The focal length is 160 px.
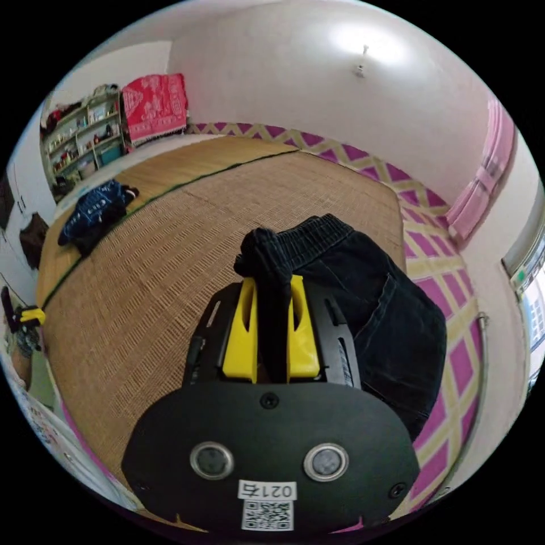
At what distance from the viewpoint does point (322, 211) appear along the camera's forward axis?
0.597 m

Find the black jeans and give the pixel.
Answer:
(363, 306)

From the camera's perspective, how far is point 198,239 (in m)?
0.410

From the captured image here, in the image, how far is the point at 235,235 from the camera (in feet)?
1.445

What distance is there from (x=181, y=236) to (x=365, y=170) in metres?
1.792

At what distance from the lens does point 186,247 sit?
38.9 cm

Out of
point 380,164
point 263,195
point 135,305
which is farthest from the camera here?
point 380,164

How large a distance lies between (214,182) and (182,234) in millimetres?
372

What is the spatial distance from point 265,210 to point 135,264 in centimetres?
44.1

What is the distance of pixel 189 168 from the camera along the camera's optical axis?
0.727 m

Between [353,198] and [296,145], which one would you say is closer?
[353,198]

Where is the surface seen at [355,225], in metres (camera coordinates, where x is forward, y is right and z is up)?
(0.580, 0.333, 0.212)

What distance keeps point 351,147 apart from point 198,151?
1.468 m

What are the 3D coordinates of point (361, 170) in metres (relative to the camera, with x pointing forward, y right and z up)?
(1.292, 0.924, 1.109)

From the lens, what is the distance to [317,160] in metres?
1.180

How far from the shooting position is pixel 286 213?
545mm

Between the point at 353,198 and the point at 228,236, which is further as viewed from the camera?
the point at 353,198

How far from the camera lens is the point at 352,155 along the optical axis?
1.251m
